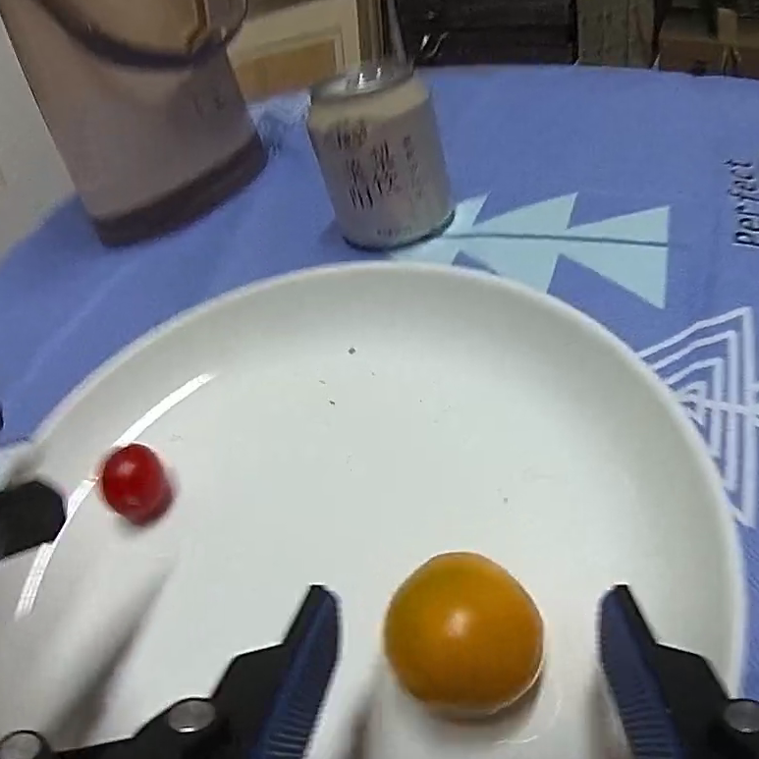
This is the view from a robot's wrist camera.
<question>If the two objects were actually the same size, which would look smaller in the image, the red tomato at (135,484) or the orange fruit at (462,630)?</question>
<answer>The red tomato</answer>
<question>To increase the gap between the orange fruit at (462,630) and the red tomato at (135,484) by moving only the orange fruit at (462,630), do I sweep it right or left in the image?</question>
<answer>Right</answer>
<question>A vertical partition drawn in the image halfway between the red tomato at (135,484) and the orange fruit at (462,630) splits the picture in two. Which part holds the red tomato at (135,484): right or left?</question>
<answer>Left</answer>
